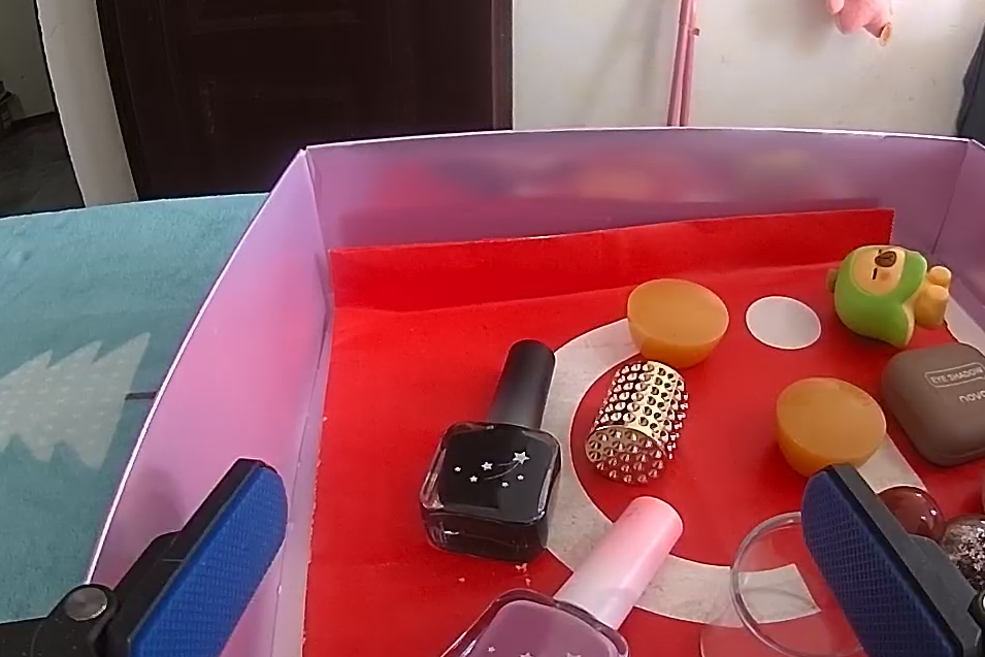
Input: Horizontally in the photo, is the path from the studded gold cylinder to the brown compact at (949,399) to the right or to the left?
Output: right
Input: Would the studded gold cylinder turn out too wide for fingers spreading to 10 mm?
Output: yes
